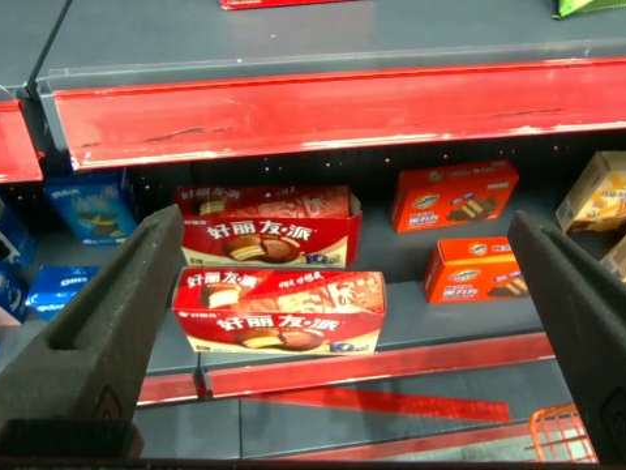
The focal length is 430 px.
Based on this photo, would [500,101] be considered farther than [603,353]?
Yes

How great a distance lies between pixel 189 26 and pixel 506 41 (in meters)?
0.186

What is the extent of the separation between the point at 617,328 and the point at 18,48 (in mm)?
305

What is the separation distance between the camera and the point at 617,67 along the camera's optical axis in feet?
0.813

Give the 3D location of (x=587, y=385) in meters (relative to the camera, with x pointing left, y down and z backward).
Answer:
(-0.058, 0.032, -0.088)

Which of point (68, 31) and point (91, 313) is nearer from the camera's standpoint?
point (91, 313)

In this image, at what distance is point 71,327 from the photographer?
0.080 meters

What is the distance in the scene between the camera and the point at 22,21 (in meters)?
0.266

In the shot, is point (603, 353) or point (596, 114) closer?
point (603, 353)

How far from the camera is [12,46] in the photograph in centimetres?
24.4

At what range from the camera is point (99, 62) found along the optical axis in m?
0.233

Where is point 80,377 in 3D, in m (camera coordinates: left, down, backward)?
(0.038, 0.023, -0.070)

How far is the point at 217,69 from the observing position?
0.229 meters

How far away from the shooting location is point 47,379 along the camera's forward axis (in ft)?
0.226

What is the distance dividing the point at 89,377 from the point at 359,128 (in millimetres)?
218

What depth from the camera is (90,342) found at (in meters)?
0.078

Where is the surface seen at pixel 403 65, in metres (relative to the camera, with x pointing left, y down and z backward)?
(-0.051, -0.095, -0.237)

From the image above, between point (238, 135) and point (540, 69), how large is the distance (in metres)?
0.181

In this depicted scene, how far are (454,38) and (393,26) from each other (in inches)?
1.43

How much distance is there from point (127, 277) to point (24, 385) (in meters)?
0.030

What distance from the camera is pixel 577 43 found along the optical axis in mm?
238
